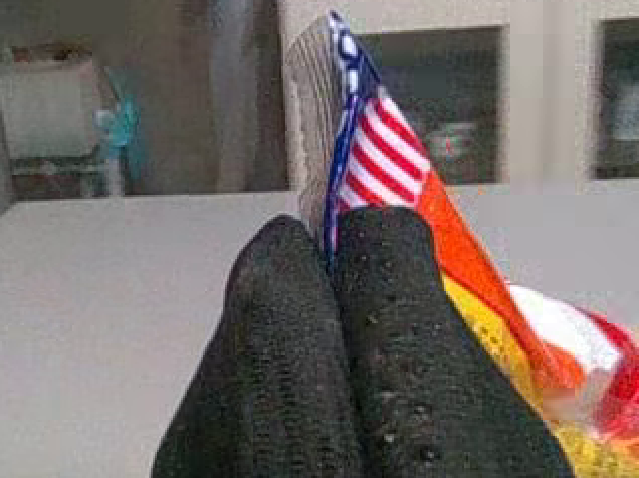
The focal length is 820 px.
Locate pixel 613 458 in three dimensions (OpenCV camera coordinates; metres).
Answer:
(0.047, 0.035, 0.138)

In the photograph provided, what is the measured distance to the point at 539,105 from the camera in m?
1.113

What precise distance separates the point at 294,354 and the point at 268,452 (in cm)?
1.1

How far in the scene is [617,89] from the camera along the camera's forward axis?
1157 mm

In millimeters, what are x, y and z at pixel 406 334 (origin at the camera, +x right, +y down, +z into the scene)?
(7, 8, 72)

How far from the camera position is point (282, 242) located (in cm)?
9.2

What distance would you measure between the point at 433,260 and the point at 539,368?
0.050 metres

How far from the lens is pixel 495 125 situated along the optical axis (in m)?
1.128

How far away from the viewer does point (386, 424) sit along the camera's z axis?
0.211ft

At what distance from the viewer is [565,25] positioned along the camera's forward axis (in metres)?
1.075

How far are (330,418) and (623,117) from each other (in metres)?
1.201

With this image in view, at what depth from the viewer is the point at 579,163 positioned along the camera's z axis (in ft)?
3.755

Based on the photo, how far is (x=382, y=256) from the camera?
8.5 cm

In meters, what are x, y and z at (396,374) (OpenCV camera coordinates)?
(0.006, 0.011, 0.068)

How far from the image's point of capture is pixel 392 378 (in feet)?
0.221
